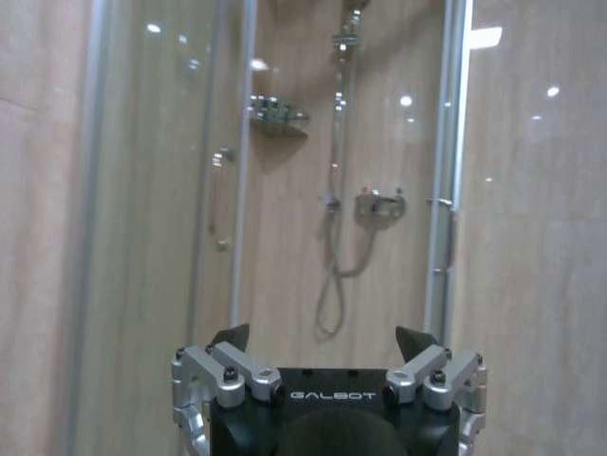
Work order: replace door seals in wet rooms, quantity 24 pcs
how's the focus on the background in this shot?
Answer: The background is soft and a bit blurry.
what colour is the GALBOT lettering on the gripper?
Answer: White
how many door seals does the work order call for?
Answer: 24 pcs
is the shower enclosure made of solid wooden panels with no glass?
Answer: No, it has clear glass panels
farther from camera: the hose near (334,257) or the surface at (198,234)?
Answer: hose near (334,257)
